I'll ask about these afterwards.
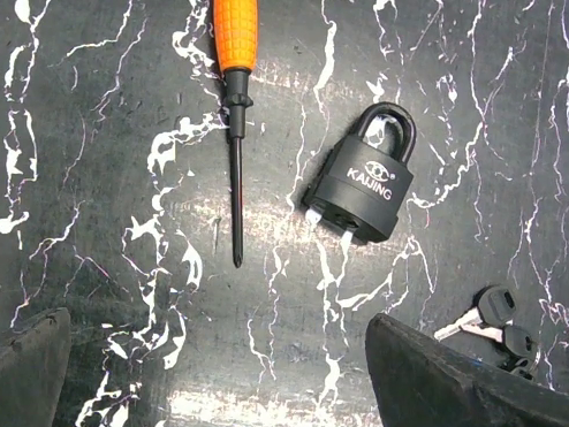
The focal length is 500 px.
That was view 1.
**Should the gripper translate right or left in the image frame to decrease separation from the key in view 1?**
right

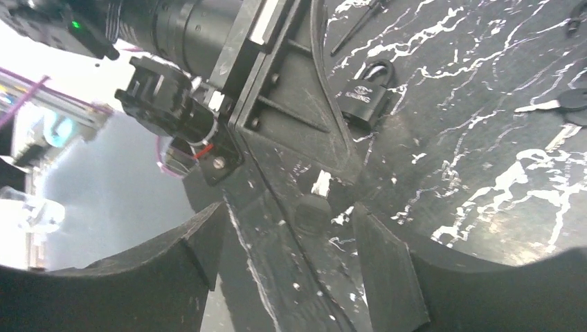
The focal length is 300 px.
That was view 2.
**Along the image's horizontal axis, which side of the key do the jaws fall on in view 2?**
left

